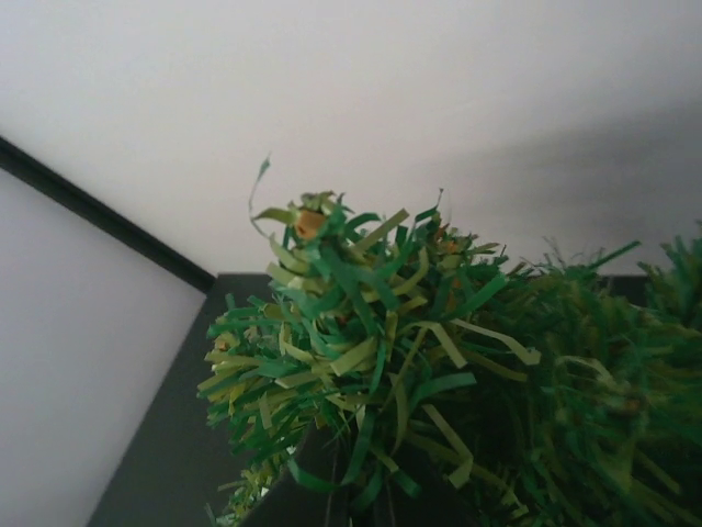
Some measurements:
If I'm looking through this camera, how far away is the point @ (362, 331) (millimeters)?
Answer: 84mm
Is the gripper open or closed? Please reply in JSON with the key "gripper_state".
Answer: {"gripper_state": "unclear"}
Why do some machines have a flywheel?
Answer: A flywheel stores rotational energy and helps keep the machine's speed steady.
The surface at (362, 483) vs the surface at (682, 80), which is nearer the lens?
Answer: The surface at (362, 483)
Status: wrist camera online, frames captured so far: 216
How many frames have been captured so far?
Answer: 216 frames
Can you tell how far the surface at (46, 131) is from the camera (millimeters)?
Answer: 479mm
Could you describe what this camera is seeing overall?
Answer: A shaggy mass of green and yellowish strips, a bit like artificial grass, fills the lower middle and right of the view. Behind it are a dark flat surface and pale, plain surfaces, with a dark strip running diagonally on the left. The lighting is rather dim.
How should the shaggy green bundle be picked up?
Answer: Grip it gently around its denser middle, since the loose strips at the edges could bend or pull away.
